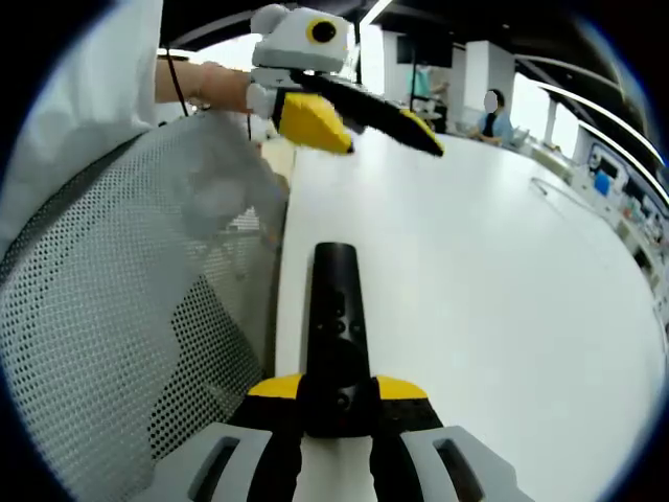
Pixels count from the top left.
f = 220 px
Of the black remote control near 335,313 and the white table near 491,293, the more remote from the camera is the white table.
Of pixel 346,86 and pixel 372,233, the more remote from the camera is pixel 372,233.
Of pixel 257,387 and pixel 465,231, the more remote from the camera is pixel 465,231.
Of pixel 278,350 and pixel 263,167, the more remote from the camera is pixel 263,167.
